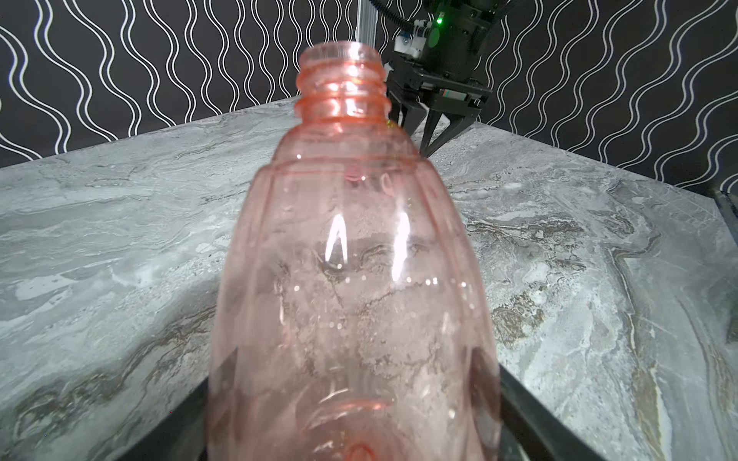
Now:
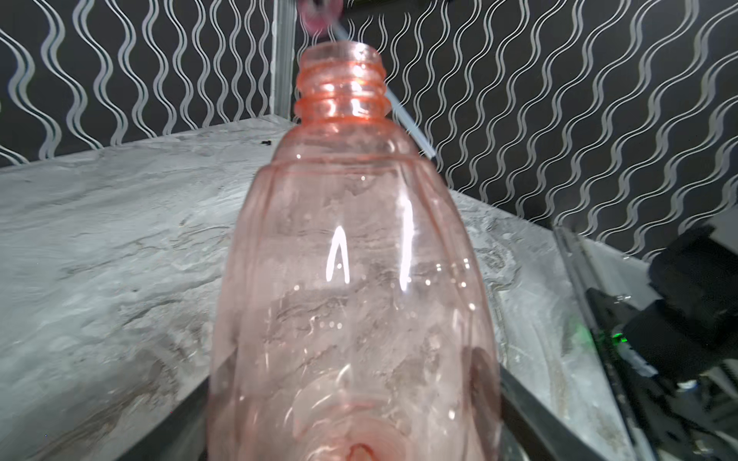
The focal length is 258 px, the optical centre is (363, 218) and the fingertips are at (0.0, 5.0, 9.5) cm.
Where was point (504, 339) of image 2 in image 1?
[632, 309]
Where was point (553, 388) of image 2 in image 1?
[710, 375]
